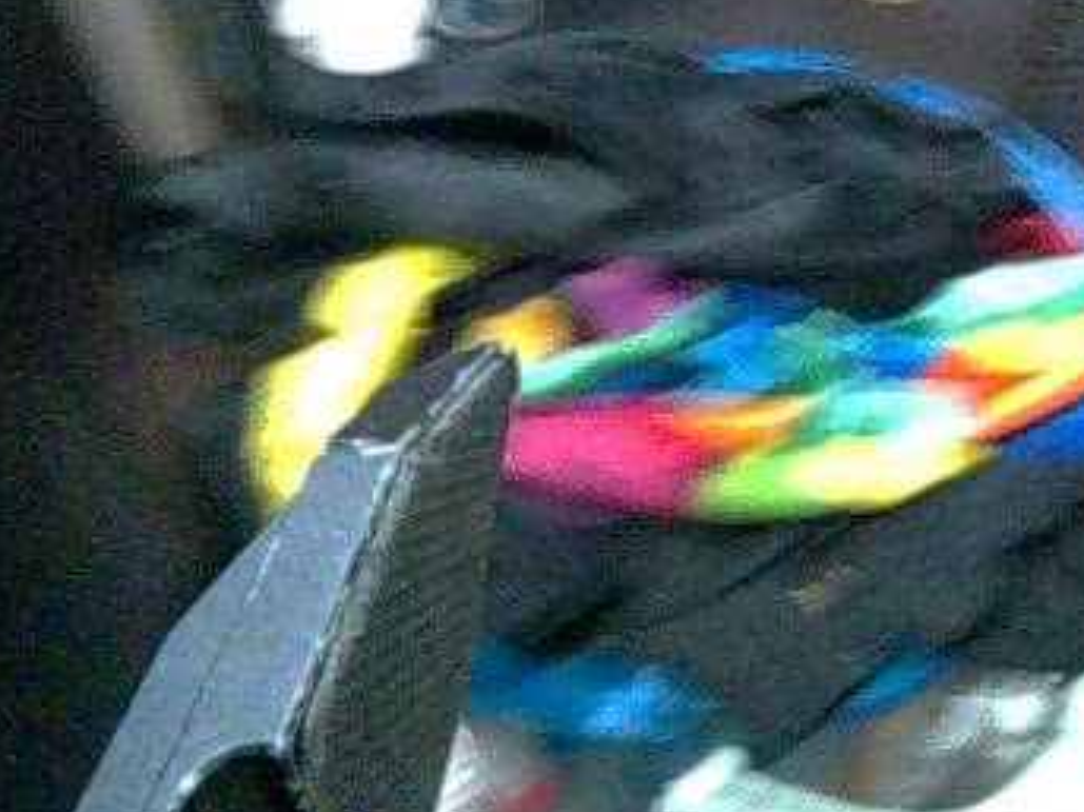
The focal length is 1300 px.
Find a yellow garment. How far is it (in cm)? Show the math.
Location: (368, 304)
Endpoints: (250, 482), (416, 247)
Span in pixels = √((416 - 250)² + (482 - 247)²) = 288 px
True span ≈ 8.4 cm
Depth = focal length · true span / span in pixels = 1300 · 8.4 / 288 = 37.9 cm
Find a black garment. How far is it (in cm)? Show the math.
Location: (557, 150)
Endpoints: (149, 199), (1002, 164)
Span in pixels = √((1002 - 149)² + (199 - 164)²) = 854 px
True span ≈ 30.3 cm
Depth = focal length · true span / span in pixels = 1300 · 30.3 / 854 = 46.1 cm
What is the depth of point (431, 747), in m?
0.091
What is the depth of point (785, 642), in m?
0.337
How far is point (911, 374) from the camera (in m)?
0.399
